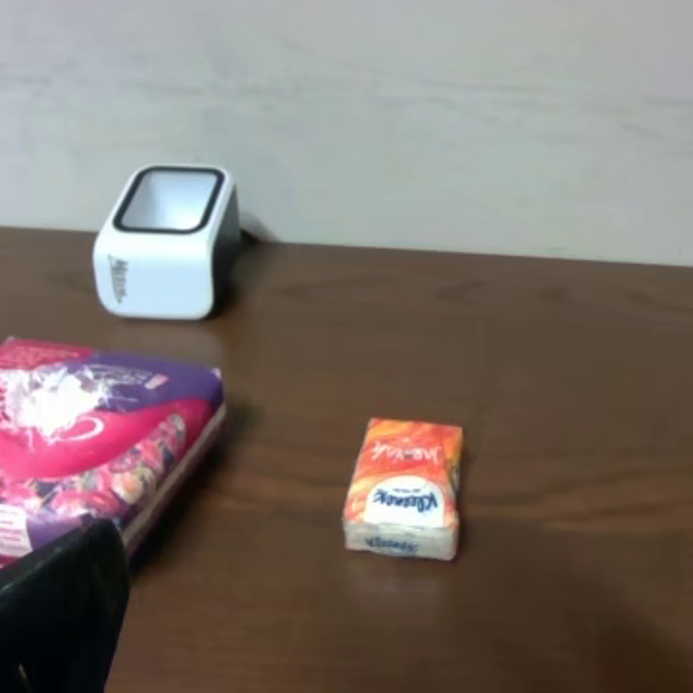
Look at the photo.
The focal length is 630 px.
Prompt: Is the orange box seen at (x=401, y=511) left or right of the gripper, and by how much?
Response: 1.5 centimeters left

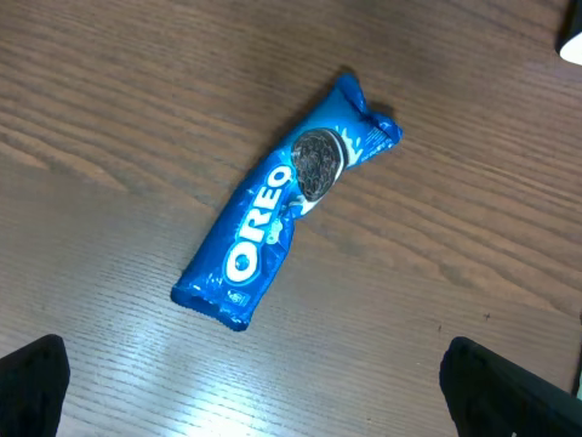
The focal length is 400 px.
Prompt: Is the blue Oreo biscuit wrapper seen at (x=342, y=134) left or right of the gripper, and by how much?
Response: 5.9 centimeters right

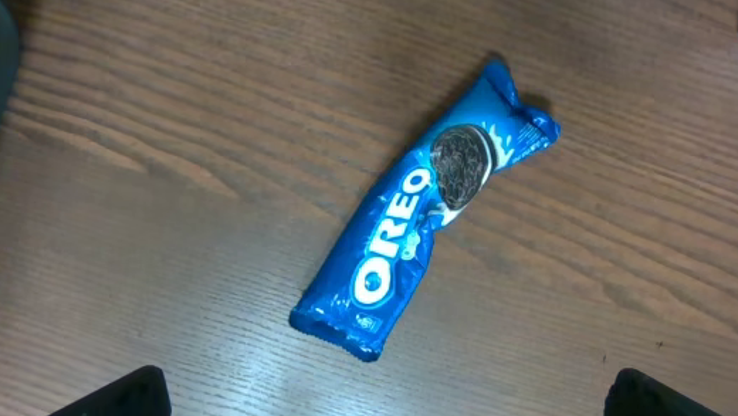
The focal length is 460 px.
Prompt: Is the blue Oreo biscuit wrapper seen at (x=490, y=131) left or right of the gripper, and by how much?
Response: 5.9 centimeters right

